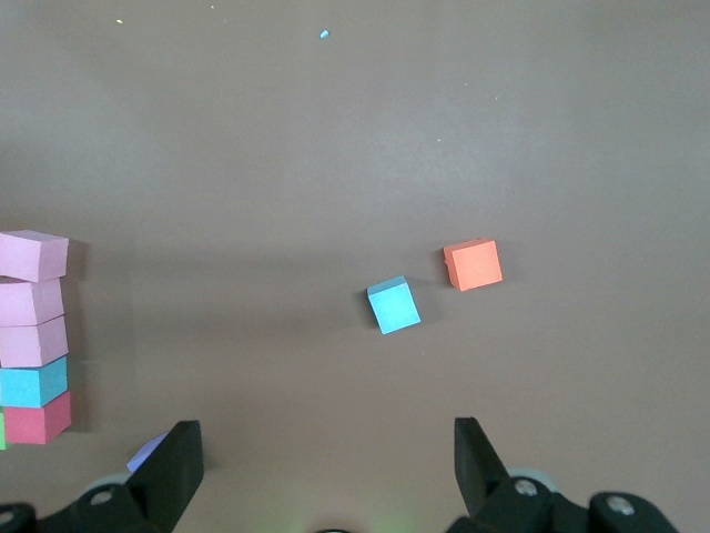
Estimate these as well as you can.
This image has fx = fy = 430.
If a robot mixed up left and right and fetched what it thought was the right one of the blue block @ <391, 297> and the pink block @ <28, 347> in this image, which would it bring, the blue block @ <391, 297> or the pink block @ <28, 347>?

the pink block

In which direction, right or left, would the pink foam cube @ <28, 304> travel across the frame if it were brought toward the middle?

right

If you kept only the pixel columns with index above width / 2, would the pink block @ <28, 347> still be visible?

no

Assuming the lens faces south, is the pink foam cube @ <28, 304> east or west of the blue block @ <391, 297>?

east

